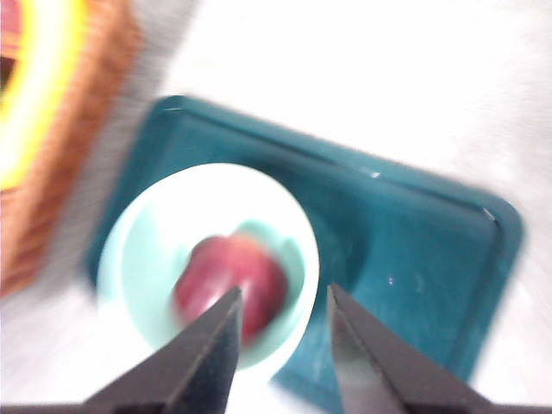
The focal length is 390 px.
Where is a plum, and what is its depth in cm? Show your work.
Pixel: (222, 263)
Endpoints: (185, 267), (282, 304)
Apparent size = √((282 − 185)² + (304 − 267)²) = 104 px
Physical size ≈ 6.2 cm
Distance from the camera = focal length × physical size ÷ apparent size = 390 × 6.2 ÷ 104 = 23.2 cm
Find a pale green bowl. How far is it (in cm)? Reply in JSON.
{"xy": [205, 200], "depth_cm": 25.3}
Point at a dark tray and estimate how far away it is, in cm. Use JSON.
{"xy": [420, 245], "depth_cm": 24.1}
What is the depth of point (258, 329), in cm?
21.6
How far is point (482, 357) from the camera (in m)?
0.225
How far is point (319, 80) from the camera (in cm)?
27.8
